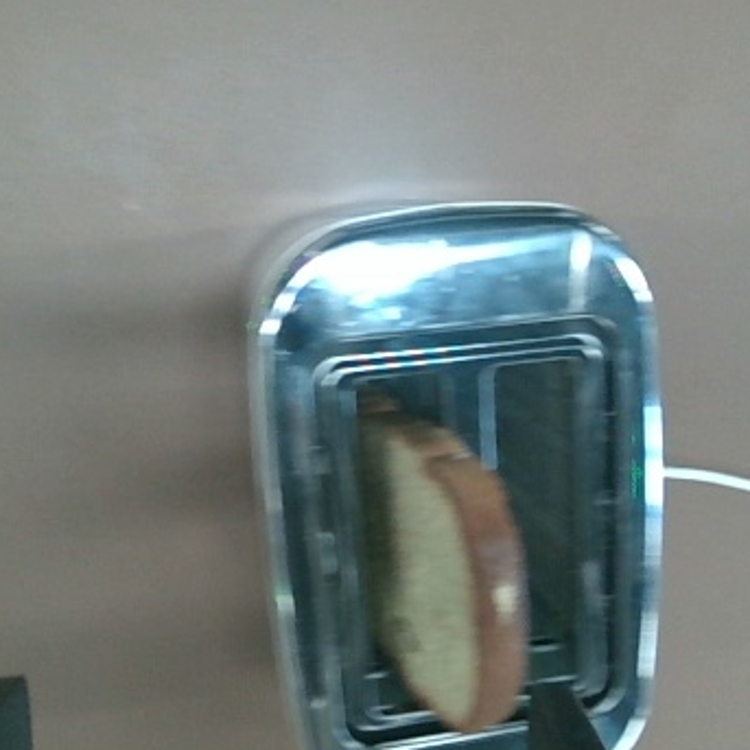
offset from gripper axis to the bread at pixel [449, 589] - 47 mm right, then 20 mm down
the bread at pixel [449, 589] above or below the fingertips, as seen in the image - above
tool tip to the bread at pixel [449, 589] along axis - 120 mm
